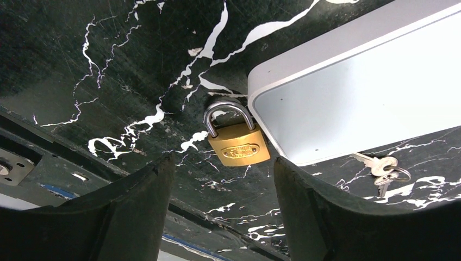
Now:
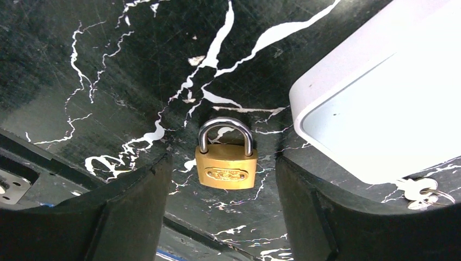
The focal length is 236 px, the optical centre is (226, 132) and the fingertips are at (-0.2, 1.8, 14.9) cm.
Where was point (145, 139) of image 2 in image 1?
[146, 121]
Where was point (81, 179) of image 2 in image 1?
[82, 161]
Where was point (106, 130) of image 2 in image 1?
[111, 113]
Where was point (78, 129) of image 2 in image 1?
[84, 112]
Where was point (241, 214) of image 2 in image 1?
[230, 192]
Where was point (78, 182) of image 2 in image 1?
[79, 164]
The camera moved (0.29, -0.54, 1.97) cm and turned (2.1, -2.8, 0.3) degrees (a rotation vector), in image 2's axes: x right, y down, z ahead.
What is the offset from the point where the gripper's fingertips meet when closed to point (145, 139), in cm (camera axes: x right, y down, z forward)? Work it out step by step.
In image 1: (146, 121)
Lens distortion: small
Corrected for the turn = (146, 121) rotated by (-2.1, 2.8, -0.3) degrees = (159, 130)
Parallax in x = 159 - 145 = 14 px
Pixels from centre = 159 - 226 = -67 px
Depth = (focal length * move right - pixels from centre * move ahead) / parallax = (236 * 0.29 - (-67) * 1.97) / 14 = (68.44 - (-131.99)) / 14 = 200.43 / 14 = 14.3 cm
Right of the camera = (x - centre x) * depth / focal length = (145 - 226) * 14.3 / 236 = -4.9 cm
Down from the camera = (y - centre y) * depth / focal length = (139 - 132) * 14.3 / 236 = 0.4 cm
Offset = (right, down, depth) - fingertips = (-4.9, 0.4, 14.3) - (-0.2, 1.8, 14.9) = (-4.7, -1.4, -0.6) cm
Is that point where the fingertips would close? maybe
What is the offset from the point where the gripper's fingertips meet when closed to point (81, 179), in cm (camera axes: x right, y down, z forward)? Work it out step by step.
In image 1: (82, 161)
Lens distortion: small
Corrected for the turn = (82, 161) rotated by (-2.1, 2.8, -0.3) degrees = (97, 170)
Parallax in x = 97 - 81 = 16 px
Pixels from centre = 97 - 226 = -129 px
Depth = (focal length * move right - pixels from centre * move ahead) / parallax = (236 * 0.29 - (-129) * 1.97) / 16 = (68.44 - (-254.13)) / 16 = 322.57 / 16 = 20.2 cm
Right of the camera: about -12.6 cm
Down from the camera: about 4.0 cm
Offset = (right, down, depth) - fingertips = (-12.6, 4.0, 20.2) - (-0.2, 1.8, 14.9) = (-12.4, 2.2, 5.3) cm
Is that point where the fingertips would close? no
